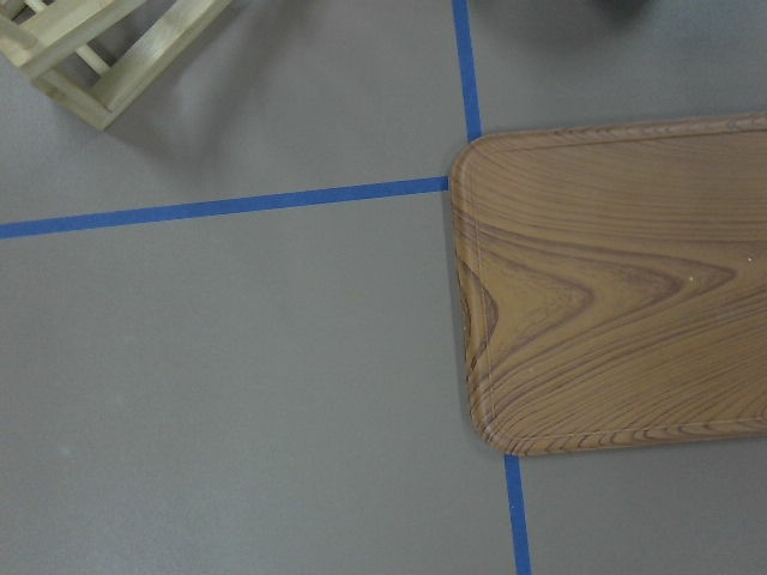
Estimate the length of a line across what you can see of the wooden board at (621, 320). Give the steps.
Actual size ≈ 21.2 cm
Endpoints: (607, 128), (631, 445)
Size in pixels = √((631 − 607)² + (445 − 128)²) = 318 px
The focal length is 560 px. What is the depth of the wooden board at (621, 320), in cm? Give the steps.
Distance = focal length × actual size ÷ size in pixels = 560 × 21.2 ÷ 318 = 37.3 cm
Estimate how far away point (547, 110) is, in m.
0.384
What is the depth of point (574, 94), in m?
0.384
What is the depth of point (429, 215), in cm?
38.4
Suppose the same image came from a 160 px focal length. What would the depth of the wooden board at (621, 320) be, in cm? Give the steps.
Distance = focal length × actual size ÷ size in pixels = 160 × 21.2 ÷ 318 = 10.7 cm
